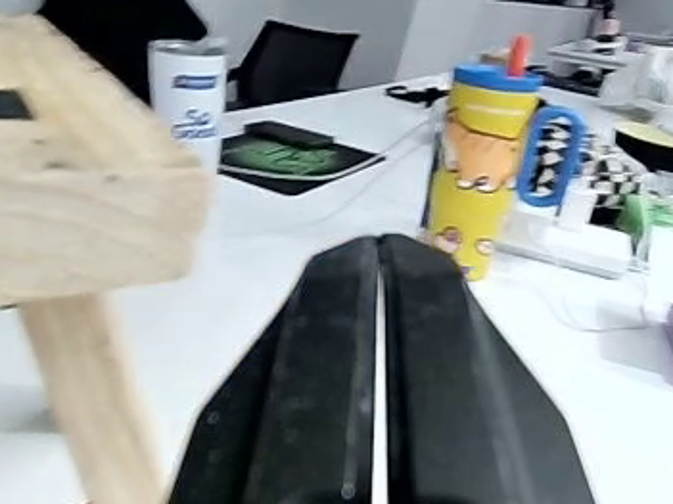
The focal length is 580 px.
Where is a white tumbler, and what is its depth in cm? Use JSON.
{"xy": [186, 69], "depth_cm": 67.7}
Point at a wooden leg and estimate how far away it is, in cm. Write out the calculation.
Location: (83, 366)
Edge pixels: (71, 451), (147, 425)
Apparent span = √((147 − 71)² + (451 − 425)²) = 80 px
Physical span ≈ 2.1 cm
Distance = focal length × physical span / apparent span = 580 × 2.1 / 80 = 15.2 cm
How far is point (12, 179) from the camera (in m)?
0.101
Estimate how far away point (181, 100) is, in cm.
69.0
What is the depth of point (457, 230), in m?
0.575
